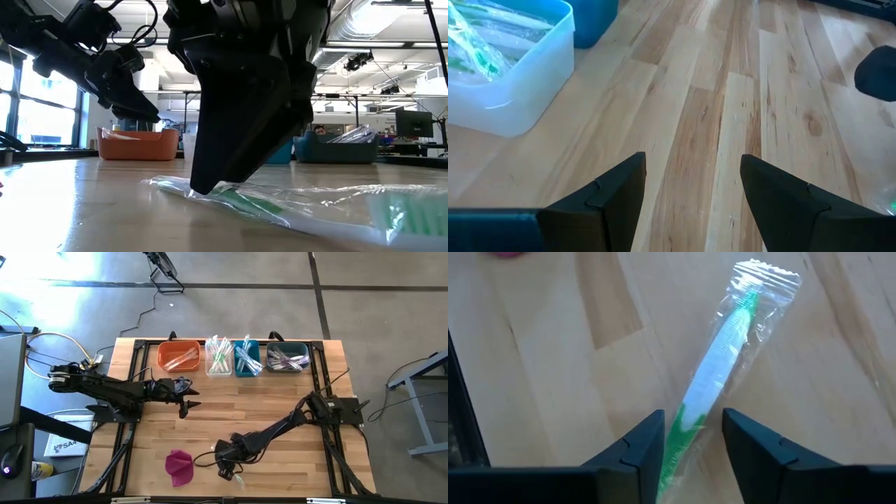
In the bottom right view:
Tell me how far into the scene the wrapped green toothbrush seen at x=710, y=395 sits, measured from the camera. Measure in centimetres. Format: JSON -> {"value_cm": 8.5}
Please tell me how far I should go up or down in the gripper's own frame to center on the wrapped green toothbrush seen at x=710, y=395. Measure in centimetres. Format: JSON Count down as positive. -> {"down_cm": -1.9}
